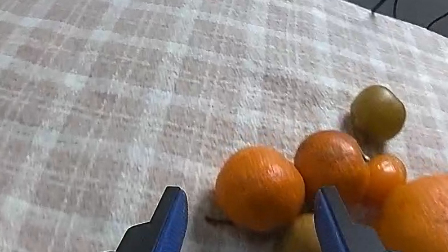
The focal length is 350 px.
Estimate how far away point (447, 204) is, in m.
0.118
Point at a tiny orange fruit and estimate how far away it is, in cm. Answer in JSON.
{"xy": [259, 188], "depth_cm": 12.7}
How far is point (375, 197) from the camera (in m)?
0.159
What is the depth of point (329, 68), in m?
0.230
